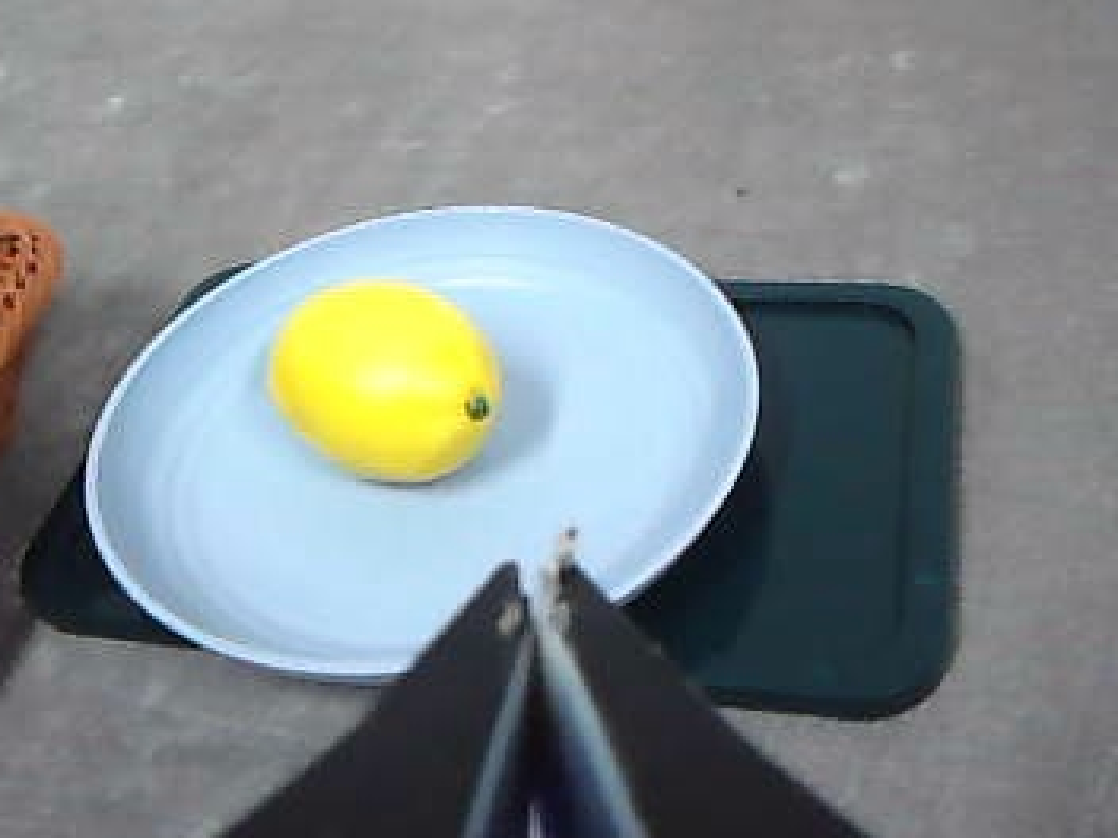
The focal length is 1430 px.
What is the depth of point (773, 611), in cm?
37.6
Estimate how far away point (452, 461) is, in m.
0.40
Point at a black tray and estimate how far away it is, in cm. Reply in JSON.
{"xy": [808, 601], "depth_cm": 37.7}
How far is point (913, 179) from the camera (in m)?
0.52
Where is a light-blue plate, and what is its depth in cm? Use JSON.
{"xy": [293, 566], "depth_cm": 40.3}
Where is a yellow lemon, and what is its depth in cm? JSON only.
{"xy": [385, 376], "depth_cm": 39.2}
